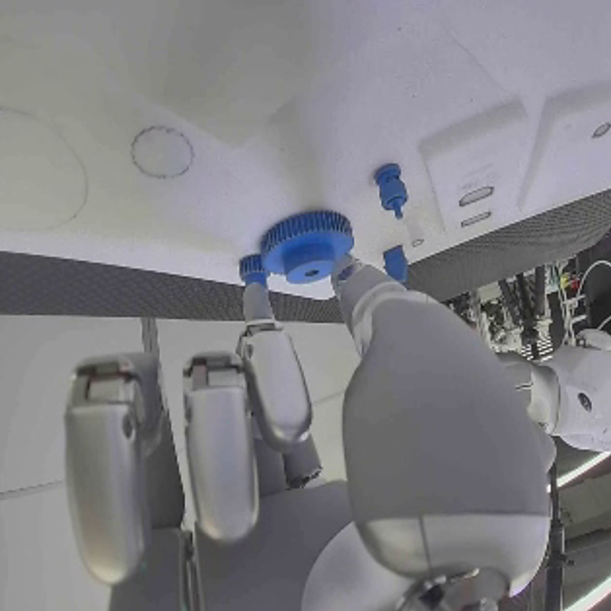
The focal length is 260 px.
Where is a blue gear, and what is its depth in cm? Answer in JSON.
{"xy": [300, 248], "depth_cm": 15.5}
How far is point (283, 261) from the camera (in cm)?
16.3
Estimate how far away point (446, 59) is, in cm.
6.6
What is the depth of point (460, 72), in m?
0.07
